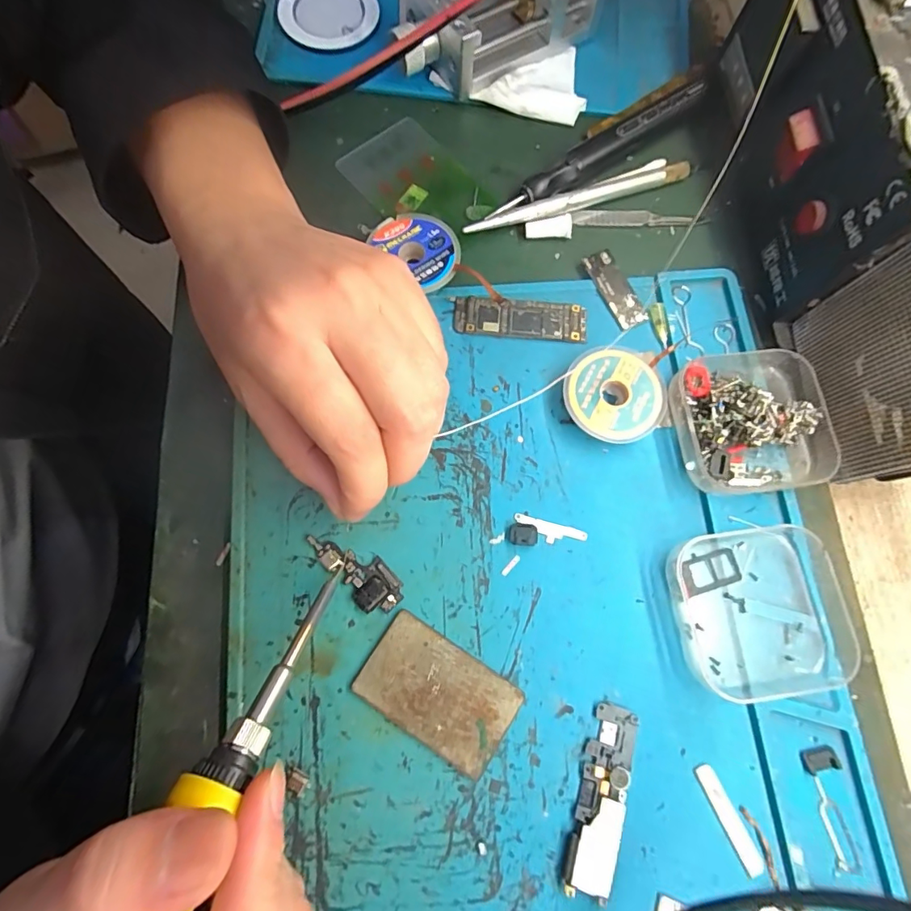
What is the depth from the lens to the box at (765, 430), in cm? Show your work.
Opposite edges: (672, 421), (831, 421)
Real span parallel to the image plane: about 7.1 cm
Span in pixels = 831 - 672 = 159 px
Focal length: about 480 px
Distance from the camera = focal length * real span / span in pixels = 480 * 7.1 / 159 = 21.4 cm
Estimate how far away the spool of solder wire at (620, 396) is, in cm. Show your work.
Opposite edges: (562, 396), (665, 396)
Real span parallel to the image plane: about 4.7 cm
Span in pixels = 665 - 562 = 103 px
Distance from the camera = focal length * real span / span in pixels = 480 * 4.7 / 103 = 21.9 cm
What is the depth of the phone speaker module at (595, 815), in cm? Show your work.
Opposite edges: (618, 706), (584, 895)
Real span parallel to the image plane: about 7.3 cm
Span in pixels = sqrt((618 - 584)^2 + (895 - 706)^2) = 192 px
Distance from the camera = focal length * real span / span in pixels = 480 * 7.3 / 192 = 18.2 cm
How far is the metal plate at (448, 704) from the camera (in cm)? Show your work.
Opposite edges: (372, 650), (501, 741)
Real span parallel to the image plane: about 6.3 cm
Span in pixels = sqrt((501 - 372)^2 + (741 - 650)^2) = 158 px
Distance from the camera = focal length * real span / span in pixels = 480 * 6.3 / 158 = 19.1 cm
